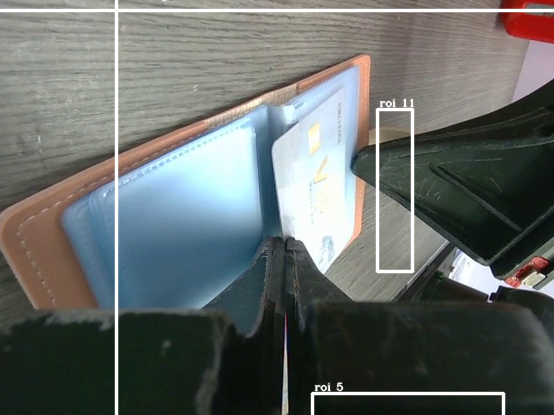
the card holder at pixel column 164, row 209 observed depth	10.7 centimeters.
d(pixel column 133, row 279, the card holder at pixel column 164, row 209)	2.1 centimeters.
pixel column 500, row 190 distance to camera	17.0 centimeters.
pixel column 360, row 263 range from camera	25.8 centimeters.
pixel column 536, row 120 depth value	15.5 centimeters.
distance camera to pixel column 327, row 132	15.7 centimeters.
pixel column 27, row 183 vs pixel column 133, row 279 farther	Pixel column 133, row 279.
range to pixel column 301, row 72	14.5 centimeters.
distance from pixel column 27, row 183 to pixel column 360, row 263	21.0 centimeters.
